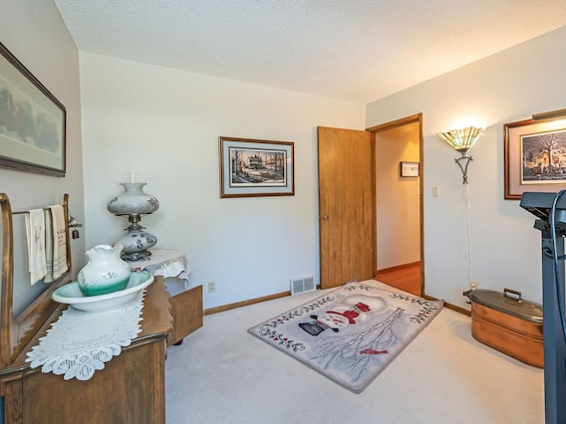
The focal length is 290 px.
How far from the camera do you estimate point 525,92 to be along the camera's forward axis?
235 cm

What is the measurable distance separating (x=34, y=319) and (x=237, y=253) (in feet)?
6.81

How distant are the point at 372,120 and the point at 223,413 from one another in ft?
11.8

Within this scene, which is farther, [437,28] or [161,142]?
[161,142]

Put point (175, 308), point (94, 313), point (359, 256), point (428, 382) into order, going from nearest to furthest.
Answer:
point (94, 313), point (428, 382), point (175, 308), point (359, 256)

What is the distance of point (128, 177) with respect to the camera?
2.63 m

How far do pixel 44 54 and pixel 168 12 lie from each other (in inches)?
30.5

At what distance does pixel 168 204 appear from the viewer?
9.18 ft

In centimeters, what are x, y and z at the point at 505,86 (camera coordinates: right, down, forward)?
(192, -108, 248)

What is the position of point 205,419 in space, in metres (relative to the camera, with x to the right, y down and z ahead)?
(-0.43, 1.15, 1.62)

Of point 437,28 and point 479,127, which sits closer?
point 437,28

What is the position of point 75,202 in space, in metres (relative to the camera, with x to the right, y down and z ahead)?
(-1.56, -0.07, 2.21)

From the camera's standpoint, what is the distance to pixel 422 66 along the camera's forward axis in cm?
276

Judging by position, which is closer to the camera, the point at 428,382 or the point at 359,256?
the point at 428,382

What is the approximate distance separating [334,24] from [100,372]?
2361 millimetres

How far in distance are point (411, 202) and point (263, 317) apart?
309cm

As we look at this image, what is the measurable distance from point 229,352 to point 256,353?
214mm

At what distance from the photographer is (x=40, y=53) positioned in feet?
5.18

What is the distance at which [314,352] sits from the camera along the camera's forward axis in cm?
223

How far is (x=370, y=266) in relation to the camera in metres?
4.03

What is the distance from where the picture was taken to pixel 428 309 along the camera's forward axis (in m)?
2.97

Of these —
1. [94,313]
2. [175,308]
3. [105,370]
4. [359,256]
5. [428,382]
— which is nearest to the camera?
[105,370]

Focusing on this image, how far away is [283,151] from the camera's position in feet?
11.1
